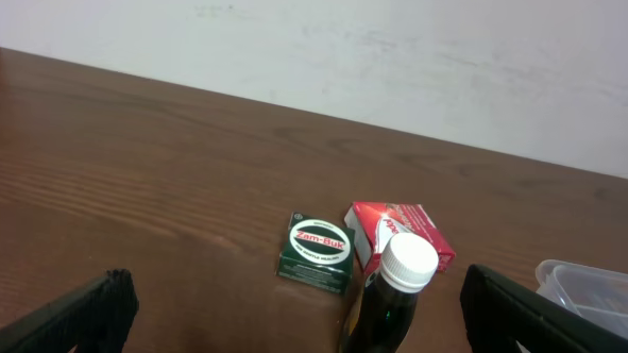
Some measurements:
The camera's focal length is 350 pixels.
<question>Which is farther from the robot gripper's fingertips: the red box located at (378, 219), or the bottle?</question>
<answer>red box</answer>
<question>With respect to the red box located at (378, 219), what is the relative position of the green Zam-Buk box located at (317, 252) along the camera's left/right, up/down and forward/back axes? (Unit: inches)</question>
<answer>left: 2.5, down: 0.9, back: 1.5</answer>
